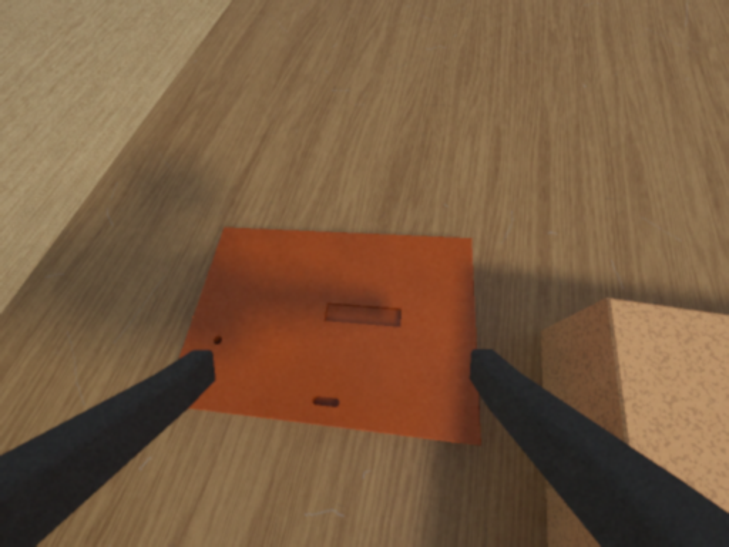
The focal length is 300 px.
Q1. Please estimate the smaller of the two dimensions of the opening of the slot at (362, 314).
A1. 1.0cm

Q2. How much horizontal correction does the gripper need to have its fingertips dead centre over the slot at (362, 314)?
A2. 3.3cm

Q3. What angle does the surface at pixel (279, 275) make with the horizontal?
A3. 0°

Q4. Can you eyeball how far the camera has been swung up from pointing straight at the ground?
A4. 25°

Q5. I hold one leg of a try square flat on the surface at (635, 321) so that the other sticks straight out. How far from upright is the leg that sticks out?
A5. 0°

